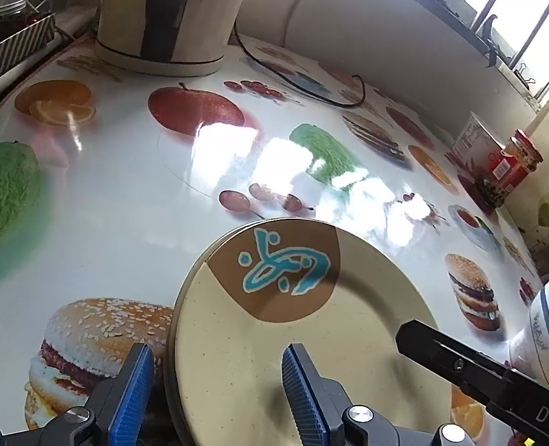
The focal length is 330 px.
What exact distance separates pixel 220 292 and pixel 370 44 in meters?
0.569

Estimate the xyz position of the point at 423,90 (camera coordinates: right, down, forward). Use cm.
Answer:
(31.2, -27.5, 58.1)

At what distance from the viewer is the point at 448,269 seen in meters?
0.276

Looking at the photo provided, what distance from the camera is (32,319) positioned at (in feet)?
0.364

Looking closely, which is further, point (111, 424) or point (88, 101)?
point (88, 101)

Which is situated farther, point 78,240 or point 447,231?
point 447,231

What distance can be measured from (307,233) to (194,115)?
0.151 meters

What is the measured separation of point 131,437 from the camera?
0.071 m

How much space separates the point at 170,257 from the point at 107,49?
24.5cm

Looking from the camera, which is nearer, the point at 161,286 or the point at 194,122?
the point at 161,286

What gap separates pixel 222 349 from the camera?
11.3cm

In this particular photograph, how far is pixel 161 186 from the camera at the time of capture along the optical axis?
0.191 meters

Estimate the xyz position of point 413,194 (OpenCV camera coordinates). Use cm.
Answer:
(15.2, -3.4, 33.3)

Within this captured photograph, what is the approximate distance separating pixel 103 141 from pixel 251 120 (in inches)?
5.21

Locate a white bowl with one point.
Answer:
(547, 337)

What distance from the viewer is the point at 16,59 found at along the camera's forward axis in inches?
8.93

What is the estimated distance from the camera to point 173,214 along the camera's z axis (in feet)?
0.594

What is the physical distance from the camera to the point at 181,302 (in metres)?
0.113
